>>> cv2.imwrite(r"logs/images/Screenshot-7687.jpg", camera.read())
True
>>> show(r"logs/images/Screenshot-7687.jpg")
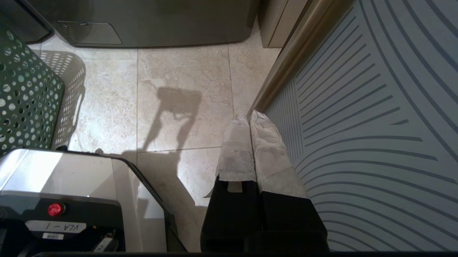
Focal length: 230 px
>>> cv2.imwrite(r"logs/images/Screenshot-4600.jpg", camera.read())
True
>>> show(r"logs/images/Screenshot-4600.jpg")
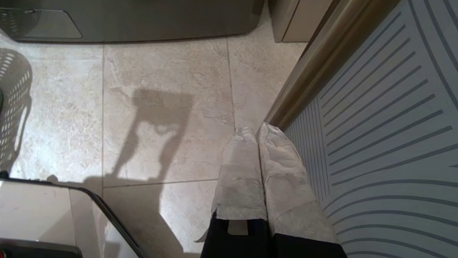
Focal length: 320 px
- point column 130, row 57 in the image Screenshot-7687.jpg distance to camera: 32.0 in
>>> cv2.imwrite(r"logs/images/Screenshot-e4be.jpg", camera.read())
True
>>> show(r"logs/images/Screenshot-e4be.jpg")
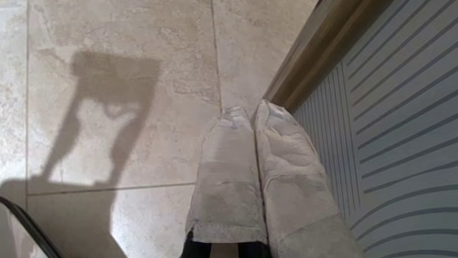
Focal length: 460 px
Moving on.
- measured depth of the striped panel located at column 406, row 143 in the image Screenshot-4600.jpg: 8.4 in
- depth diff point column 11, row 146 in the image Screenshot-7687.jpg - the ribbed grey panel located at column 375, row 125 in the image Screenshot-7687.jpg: 14.0 in
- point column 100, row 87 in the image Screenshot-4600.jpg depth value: 31.5 in
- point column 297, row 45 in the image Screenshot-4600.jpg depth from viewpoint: 34.5 in
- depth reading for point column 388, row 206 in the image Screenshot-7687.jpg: 7.4 in
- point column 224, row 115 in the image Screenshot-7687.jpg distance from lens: 31.1 in
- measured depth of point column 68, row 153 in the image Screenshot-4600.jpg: 29.5 in
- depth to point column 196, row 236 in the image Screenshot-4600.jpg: 28.3 in
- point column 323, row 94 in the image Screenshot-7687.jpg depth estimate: 10.9 in
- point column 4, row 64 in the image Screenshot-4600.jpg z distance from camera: 31.4 in
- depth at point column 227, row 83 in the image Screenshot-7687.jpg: 32.1 in
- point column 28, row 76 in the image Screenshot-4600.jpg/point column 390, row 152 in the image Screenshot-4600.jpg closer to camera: point column 390, row 152 in the image Screenshot-4600.jpg
